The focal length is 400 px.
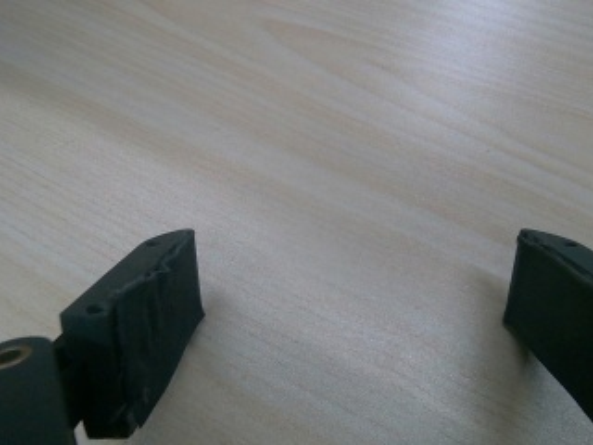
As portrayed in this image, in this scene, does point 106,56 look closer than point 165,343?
No

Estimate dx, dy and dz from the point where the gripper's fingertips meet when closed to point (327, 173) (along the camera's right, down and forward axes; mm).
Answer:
(-5, -22, 14)

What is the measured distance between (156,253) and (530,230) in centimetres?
7.6

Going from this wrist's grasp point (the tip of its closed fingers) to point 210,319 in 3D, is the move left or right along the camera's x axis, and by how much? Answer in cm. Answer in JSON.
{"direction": "left", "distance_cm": 3.7}

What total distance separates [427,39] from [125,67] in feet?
0.38

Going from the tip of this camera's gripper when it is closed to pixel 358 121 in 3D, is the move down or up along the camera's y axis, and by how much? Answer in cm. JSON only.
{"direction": "up", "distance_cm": 4.1}

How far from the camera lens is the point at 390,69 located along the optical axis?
14.6 centimetres

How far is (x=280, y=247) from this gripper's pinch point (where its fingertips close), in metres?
0.02

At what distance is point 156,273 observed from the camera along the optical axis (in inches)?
2.84

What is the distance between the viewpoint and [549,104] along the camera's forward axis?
5.33 inches

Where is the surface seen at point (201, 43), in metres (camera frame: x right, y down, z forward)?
(-0.037, -0.069, 0.157)

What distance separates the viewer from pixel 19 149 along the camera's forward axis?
135 mm

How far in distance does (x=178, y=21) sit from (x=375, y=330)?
14.3 cm

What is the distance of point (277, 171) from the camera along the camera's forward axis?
0.13m

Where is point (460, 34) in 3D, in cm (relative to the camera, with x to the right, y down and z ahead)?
(6.5, -7.4, 15.5)

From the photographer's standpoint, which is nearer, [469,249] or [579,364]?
[579,364]

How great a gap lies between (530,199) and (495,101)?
41 mm

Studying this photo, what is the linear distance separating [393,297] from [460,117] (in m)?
0.07

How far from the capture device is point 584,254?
7.0 centimetres

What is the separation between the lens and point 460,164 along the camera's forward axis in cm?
12.5

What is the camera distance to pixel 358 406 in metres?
0.09

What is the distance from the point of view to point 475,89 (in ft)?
0.46

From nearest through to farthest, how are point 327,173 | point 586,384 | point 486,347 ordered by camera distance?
point 586,384 < point 486,347 < point 327,173

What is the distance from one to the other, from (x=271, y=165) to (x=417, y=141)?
0.159 ft

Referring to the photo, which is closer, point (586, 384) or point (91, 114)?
point (586, 384)

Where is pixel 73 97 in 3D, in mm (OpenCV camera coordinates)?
(-79, -44, 146)

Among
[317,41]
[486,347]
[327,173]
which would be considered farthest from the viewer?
[317,41]
